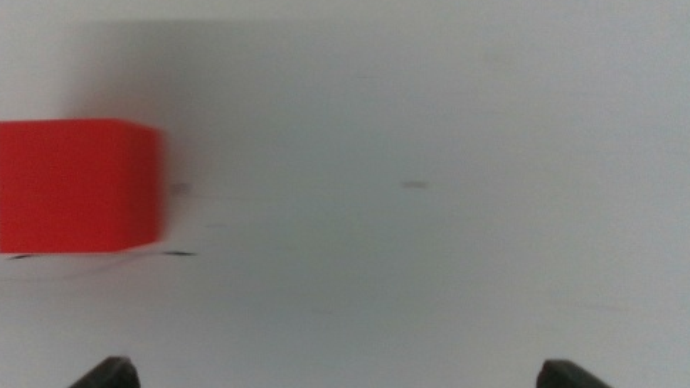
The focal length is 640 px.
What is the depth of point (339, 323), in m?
0.294
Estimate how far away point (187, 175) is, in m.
0.297
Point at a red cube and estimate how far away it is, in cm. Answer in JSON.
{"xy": [77, 185], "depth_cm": 23.4}
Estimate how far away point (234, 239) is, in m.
0.296
